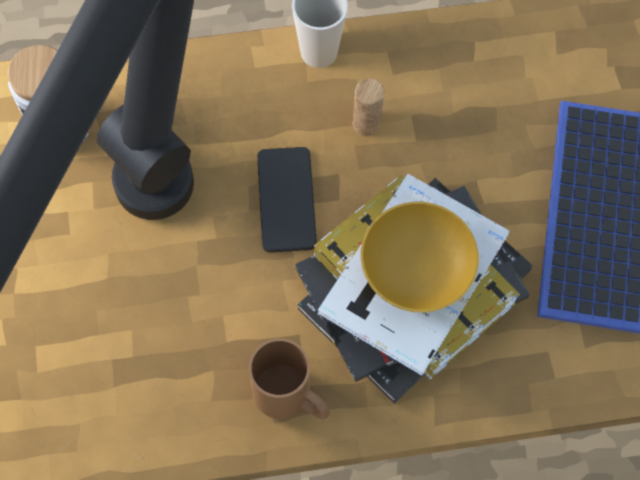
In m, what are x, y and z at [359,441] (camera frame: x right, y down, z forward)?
(0.047, 0.239, 1.401)

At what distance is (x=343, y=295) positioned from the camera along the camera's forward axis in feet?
4.552

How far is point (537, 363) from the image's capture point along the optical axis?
143.9 centimetres

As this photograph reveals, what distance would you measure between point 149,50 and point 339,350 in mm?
431

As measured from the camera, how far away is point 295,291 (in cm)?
147.1

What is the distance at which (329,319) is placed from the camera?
1.388 meters

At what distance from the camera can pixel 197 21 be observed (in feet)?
8.550

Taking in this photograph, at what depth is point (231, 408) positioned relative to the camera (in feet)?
4.641

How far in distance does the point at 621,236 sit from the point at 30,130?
2.517 feet

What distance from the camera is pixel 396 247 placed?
1.406m

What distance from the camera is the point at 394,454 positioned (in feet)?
4.591

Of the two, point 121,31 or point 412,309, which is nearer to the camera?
point 121,31

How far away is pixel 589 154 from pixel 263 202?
425mm

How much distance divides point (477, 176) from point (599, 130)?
17.1 cm

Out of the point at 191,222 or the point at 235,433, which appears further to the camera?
the point at 191,222

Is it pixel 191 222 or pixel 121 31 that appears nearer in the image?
pixel 121 31

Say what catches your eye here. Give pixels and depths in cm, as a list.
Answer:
- keyboard (594,220): 149.2 cm
- phone (286,199): 150.8 cm

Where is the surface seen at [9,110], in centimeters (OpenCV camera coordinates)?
(-41.0, -17.1, 156.1)
